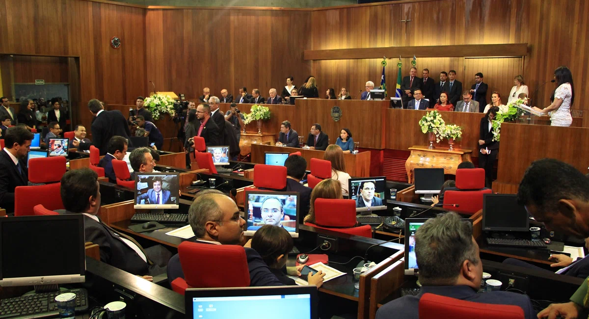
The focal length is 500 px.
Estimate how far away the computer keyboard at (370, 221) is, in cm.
499.2
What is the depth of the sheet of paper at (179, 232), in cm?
433.2
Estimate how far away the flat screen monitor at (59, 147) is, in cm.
803.1
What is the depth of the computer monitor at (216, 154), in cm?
727.7
